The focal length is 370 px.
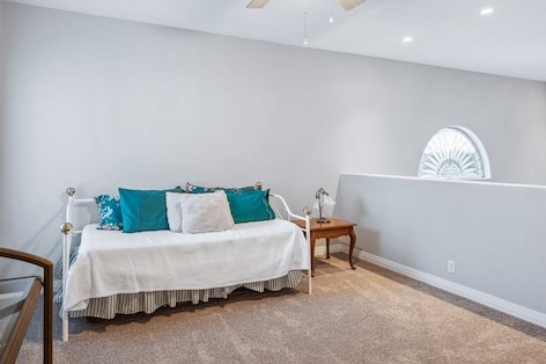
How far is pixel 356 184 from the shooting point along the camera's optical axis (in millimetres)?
4728

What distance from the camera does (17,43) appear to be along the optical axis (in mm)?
3144

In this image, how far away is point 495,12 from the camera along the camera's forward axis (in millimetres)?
3645

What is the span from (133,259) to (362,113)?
11.9ft

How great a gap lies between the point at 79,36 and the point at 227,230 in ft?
7.77

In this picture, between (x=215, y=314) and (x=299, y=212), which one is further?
(x=299, y=212)

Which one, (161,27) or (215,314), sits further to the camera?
(161,27)

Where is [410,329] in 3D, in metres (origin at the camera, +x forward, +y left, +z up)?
(2.80, -0.97, -1.05)

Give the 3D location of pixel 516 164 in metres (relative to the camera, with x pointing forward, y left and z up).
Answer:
(6.75, -4.19, 0.33)

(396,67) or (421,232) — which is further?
(396,67)

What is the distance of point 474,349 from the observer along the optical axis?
2.55m

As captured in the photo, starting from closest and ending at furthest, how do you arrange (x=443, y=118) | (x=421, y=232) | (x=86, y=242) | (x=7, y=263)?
(x=86, y=242), (x=7, y=263), (x=421, y=232), (x=443, y=118)

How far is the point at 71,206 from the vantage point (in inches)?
134

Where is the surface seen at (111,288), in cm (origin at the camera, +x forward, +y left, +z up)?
(265, 118, -77)

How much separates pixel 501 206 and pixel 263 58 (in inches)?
113

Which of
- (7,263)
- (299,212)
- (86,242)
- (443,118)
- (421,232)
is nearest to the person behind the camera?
(86,242)

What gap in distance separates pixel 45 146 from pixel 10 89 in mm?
591

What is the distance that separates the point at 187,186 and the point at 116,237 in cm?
109

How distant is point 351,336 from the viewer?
268 centimetres

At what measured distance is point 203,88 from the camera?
159 inches

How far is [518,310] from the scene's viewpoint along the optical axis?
3.06 m

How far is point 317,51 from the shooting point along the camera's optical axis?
4751 mm

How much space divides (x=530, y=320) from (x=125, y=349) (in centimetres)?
292
